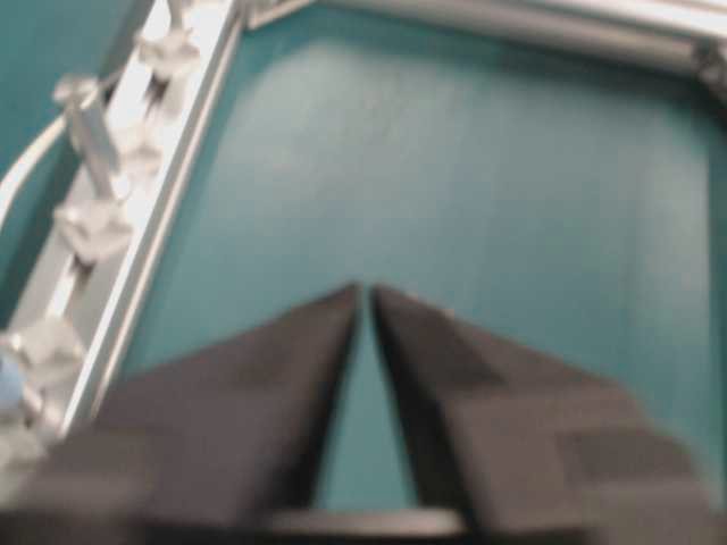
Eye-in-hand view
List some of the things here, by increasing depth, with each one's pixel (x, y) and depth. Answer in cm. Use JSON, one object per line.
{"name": "metal rod", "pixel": [81, 97], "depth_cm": 21.5}
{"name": "metal bracket", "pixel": [47, 351], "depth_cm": 21.7}
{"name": "metal bracket", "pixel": [94, 231], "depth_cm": 23.9}
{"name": "metal bracket", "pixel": [141, 157], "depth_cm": 25.7}
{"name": "metal bracket", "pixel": [170, 56], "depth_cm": 28.5}
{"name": "metal rod", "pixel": [671, 36], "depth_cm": 32.9}

